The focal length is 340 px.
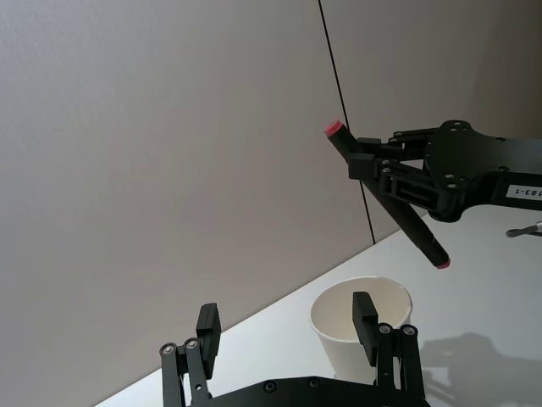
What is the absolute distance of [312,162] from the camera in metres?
0.523

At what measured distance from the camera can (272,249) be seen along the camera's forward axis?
513mm

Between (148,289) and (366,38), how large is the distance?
496 mm

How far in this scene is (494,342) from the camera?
34.7 centimetres

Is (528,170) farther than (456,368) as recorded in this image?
No

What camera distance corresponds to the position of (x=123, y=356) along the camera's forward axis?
0.432 metres

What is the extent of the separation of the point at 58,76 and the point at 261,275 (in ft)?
1.188

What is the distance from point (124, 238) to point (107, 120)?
0.471 feet

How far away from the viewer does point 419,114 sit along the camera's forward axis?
607 mm

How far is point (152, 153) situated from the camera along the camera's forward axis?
0.416 m

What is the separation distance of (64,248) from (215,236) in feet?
0.598

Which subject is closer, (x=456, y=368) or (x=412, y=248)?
(x=456, y=368)

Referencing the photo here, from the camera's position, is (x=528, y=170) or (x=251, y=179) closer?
(x=528, y=170)

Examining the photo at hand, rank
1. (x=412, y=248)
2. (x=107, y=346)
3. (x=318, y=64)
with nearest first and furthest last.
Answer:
(x=107, y=346) < (x=318, y=64) < (x=412, y=248)

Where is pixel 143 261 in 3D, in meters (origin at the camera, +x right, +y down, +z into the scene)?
(-0.167, 0.081, 0.429)

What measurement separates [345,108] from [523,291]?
346 millimetres

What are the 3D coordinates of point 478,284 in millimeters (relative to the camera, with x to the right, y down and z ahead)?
(270, 113, 435)

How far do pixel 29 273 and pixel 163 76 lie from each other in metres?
0.276

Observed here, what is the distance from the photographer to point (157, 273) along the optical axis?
43.9cm

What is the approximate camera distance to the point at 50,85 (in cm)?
35.7

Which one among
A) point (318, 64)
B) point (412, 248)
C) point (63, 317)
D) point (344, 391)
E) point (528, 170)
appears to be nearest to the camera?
point (344, 391)

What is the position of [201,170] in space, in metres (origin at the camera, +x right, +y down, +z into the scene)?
(-0.096, -0.039, 0.447)

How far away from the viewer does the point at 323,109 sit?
518 mm
